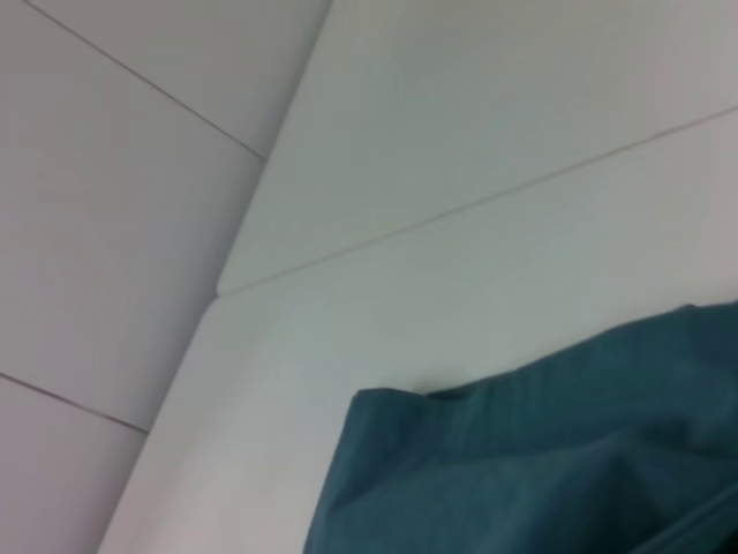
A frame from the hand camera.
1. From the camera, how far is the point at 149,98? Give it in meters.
Roughly 0.874 m.
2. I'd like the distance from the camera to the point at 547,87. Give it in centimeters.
Depth: 48.8 cm.
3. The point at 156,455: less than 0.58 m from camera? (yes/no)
No.
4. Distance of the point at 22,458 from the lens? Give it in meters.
Looks like 0.748 m.
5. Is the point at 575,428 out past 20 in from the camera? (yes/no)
No.
